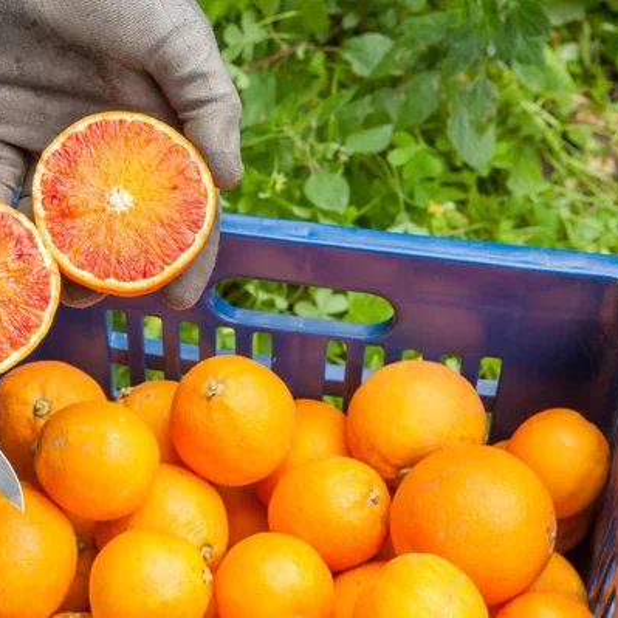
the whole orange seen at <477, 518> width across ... 69 mm
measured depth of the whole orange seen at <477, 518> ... 665 mm
